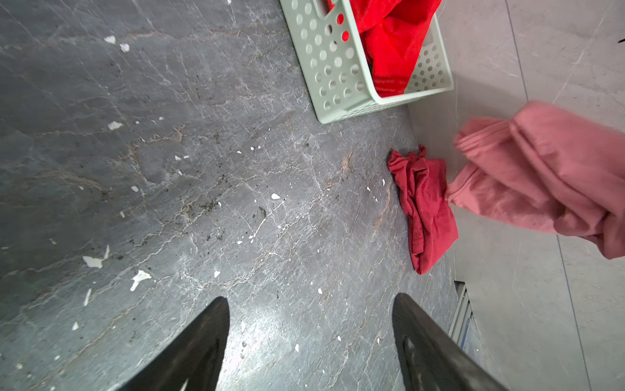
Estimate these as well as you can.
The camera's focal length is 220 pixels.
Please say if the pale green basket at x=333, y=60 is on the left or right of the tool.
right
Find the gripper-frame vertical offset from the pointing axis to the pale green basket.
up 9.5 cm
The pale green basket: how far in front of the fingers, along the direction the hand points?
~19.0 cm
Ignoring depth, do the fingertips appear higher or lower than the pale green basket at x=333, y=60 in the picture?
lower
